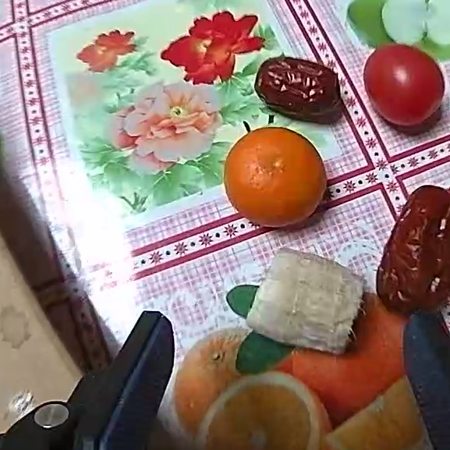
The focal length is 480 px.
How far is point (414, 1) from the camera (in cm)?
21.1
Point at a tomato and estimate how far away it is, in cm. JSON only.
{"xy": [404, 84], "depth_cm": 16.9}
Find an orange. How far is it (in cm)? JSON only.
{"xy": [261, 436], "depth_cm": 14.8}
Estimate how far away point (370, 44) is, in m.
0.20
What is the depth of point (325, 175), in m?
0.17
